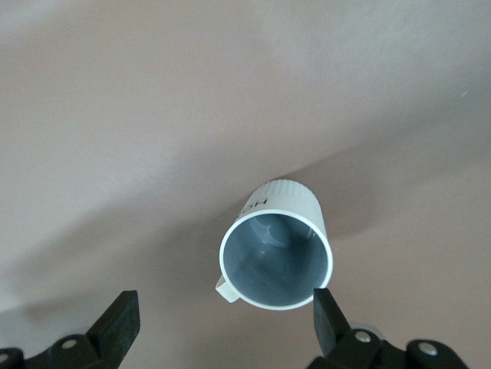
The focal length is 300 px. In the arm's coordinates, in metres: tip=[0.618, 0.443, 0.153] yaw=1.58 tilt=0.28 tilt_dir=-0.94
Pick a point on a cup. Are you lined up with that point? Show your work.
Cup: pixel (275, 249)
Going straight down, the gripper lands at: (268, 203)
Error right in the picture ~ 0.011 m
Error up in the picture ~ -0.037 m
Picture right, in the arm's axes = (cos(yaw), sin(yaw)) = (cos(1.58), sin(1.58)) = (-0.009, 1.000)
Picture up, in the arm's axes = (-sin(yaw), cos(yaw)) = (-1.000, -0.009)
Move = error right * picture right + error up * picture up = 0.011 * (-0.009, 1.000) + (-0.037) * (-1.000, -0.009) = (0.037, 0.011) m
Target = tip + move = (0.618, 0.443) + (0.037, 0.011) = (0.655, 0.454) m
Distance to move = sqrt(0.037**2 + 0.011**2) = 0.039 m
Lined up (within 0.02 m)? 0.039 >= 0.02, so no
